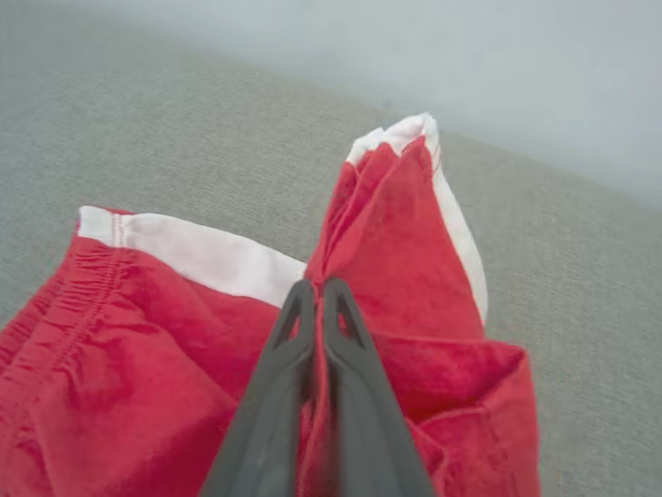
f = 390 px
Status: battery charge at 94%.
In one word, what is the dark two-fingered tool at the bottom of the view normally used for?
Gripping
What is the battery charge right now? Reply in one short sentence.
The battery charge is at 94%.
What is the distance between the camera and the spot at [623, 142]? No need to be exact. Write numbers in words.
Four hundred one millimetres.
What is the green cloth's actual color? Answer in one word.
Red
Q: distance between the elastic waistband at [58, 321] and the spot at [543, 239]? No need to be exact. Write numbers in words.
Two hundred seventy-nine millimetres.
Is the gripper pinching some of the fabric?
Yes, it is.
